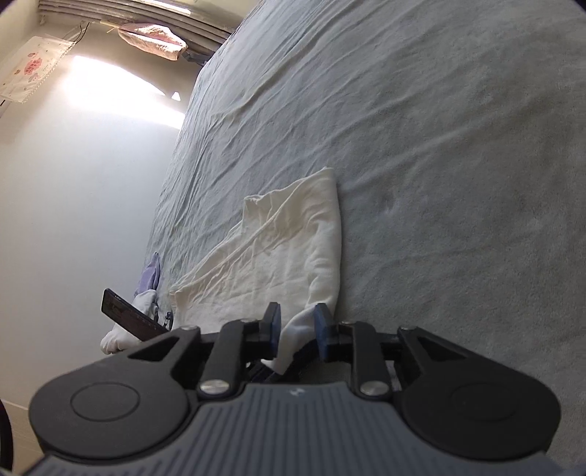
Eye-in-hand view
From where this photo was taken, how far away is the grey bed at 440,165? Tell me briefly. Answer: The range from the camera to the grey bed at 440,165 is 14.3 cm.
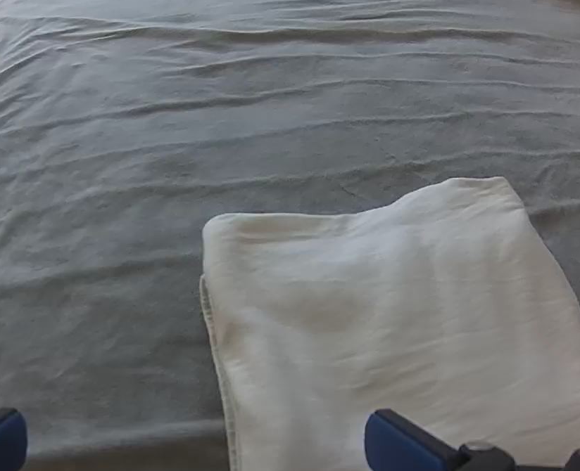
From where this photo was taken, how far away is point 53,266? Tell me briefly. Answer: The range from the camera to point 53,266 is 26.1 cm.
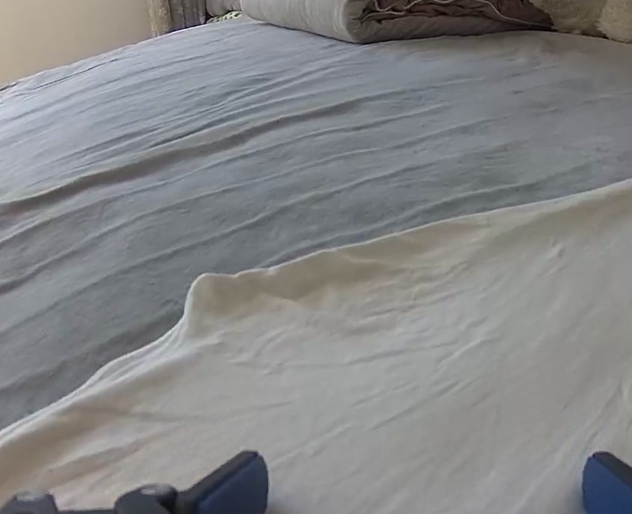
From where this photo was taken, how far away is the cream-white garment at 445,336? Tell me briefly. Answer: The range from the camera to the cream-white garment at 445,336 is 20.9 cm.
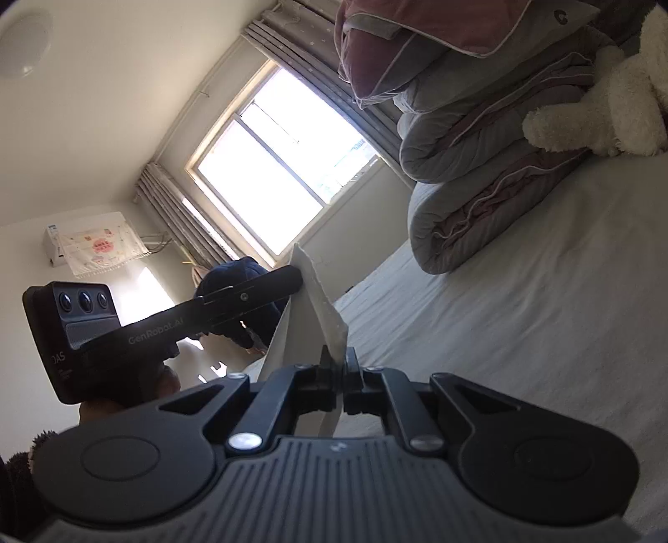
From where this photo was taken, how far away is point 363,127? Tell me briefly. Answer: The range from the camera to point 363,127 is 199.7 cm.
